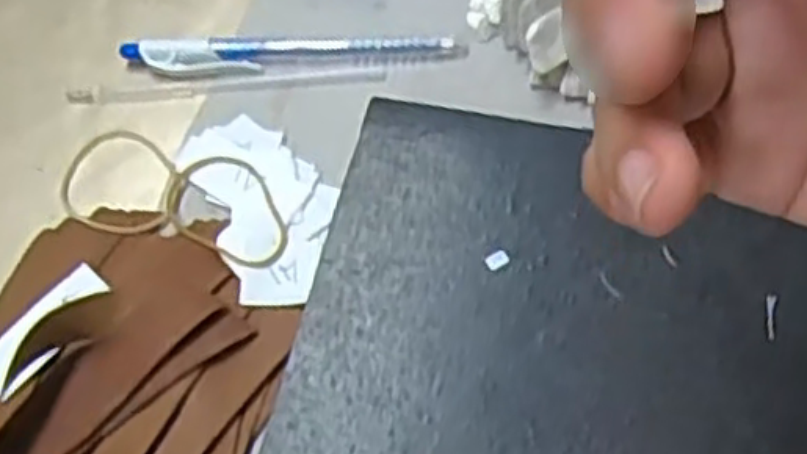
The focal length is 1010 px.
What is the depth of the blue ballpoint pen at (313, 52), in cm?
40.9
